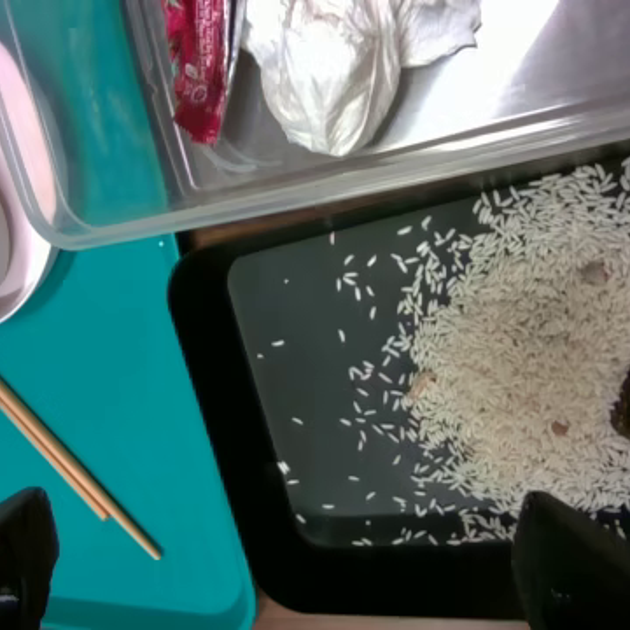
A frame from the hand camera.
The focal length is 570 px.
Query: How far in the gripper's pointing direction does the wooden chopstick located at (28,426) lie beyond the fingertips?
Result: About 22.9 centimeters
Query: How far forward is the black tray located at (249,286), measured from the fingertips along where the gripper points?
Result: About 19.7 centimeters
Query: How far past the fingertips, in the pointing direction, is the teal tray located at (83,352)?
Result: About 22.8 centimeters
Query: Lateral offset direction of the wooden chopstick located at (28,426) relative to the TCP: left or right?
Result: Left
Query: can u tell if the teal tray located at (83,352) is left or right of gripper
Result: Left
Query: Could you work out how far sideways the hand must move to line up with the black tray located at (249,286)?
Result: Left 1.8 centimeters
